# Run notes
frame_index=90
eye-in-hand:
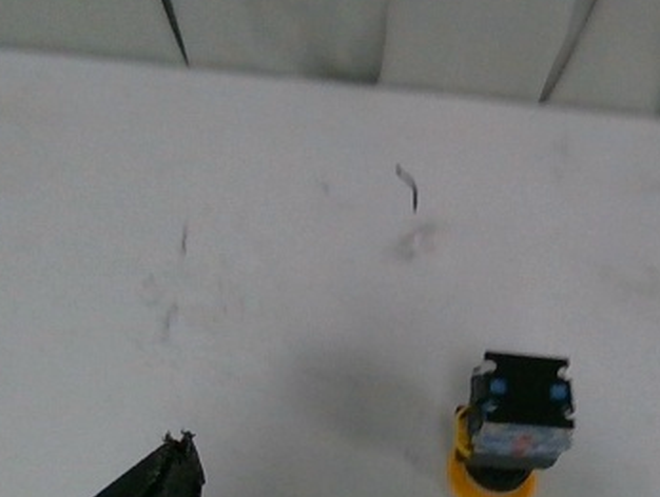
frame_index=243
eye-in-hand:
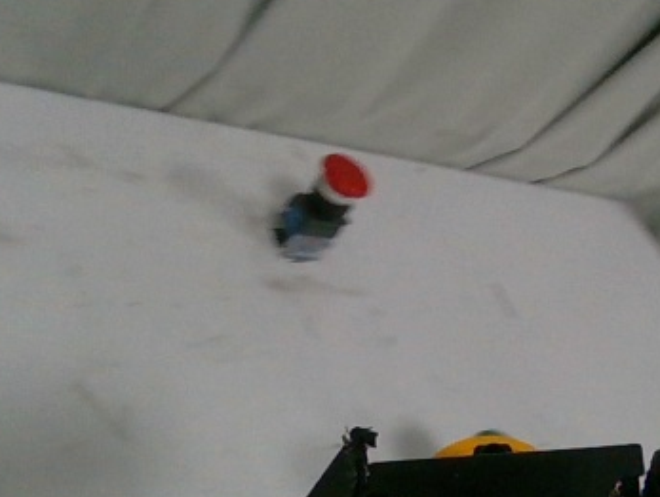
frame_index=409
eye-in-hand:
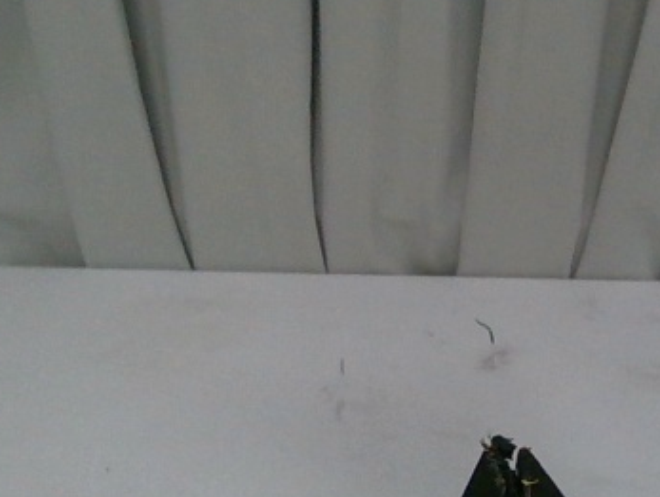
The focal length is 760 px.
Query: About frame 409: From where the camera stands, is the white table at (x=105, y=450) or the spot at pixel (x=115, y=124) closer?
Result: The white table at (x=105, y=450).
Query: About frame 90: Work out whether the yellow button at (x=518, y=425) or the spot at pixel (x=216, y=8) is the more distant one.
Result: The spot at pixel (x=216, y=8).
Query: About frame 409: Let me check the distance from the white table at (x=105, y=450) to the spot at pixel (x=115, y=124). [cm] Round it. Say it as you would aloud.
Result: Twenty-five centimetres.
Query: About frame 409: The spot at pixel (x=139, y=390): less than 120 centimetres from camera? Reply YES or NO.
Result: YES.
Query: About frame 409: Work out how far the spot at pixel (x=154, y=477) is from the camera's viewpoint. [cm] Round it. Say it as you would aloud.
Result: Fifty centimetres.
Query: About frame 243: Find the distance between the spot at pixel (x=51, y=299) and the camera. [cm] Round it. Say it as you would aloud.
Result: Forty-two centimetres.
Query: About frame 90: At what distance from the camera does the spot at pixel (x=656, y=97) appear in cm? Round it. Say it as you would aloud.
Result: Forty-seven centimetres.
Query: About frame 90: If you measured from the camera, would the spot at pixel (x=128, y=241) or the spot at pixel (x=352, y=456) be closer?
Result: The spot at pixel (x=352, y=456).
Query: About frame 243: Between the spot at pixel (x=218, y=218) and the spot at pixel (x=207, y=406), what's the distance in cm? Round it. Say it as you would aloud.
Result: Fifteen centimetres.
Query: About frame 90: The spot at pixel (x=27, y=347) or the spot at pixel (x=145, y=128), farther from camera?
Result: The spot at pixel (x=145, y=128).
